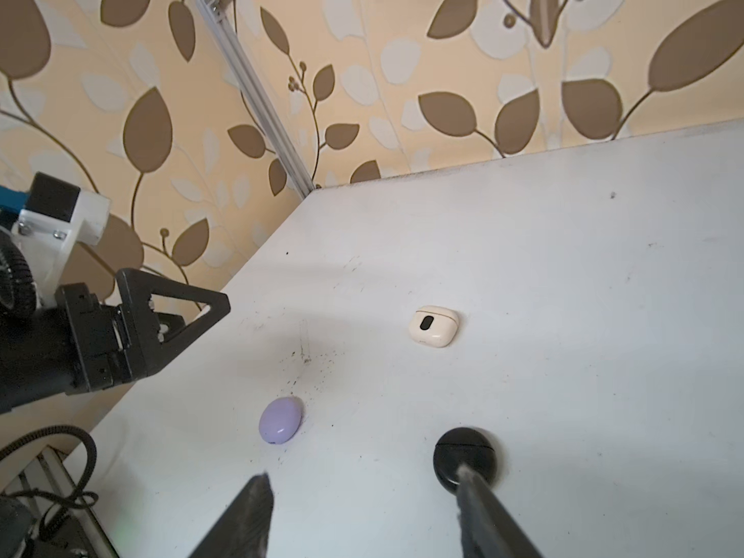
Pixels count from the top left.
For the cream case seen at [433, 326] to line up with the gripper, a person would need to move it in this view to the left.
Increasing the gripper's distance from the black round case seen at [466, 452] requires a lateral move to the left.
